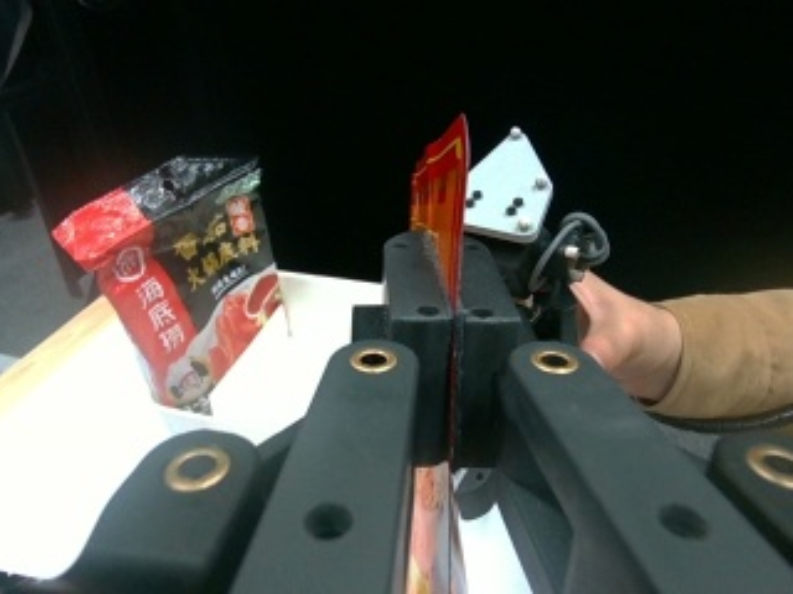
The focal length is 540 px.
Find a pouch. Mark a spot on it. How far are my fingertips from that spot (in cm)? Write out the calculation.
Where the fingertips would meet: at (419, 274), depth ~ 10.8 cm
Pouch: at (179, 278), depth ~ 39.2 cm
Forward = object depth - fingertip depth = 39.2 - 10.8 = 28.4 cm
Right of the fingertips ~ -16.3 cm
Down from the fingertips ~ -0.9 cm
Distance = sqrt(forward**2 + right**2 + down**2) = sqrt(28.4**2 + (-16.3)**2 + (-0.9)**2) = 32.8 cm
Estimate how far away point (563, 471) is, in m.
0.061
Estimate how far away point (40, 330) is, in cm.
166.7
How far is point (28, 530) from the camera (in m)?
0.378
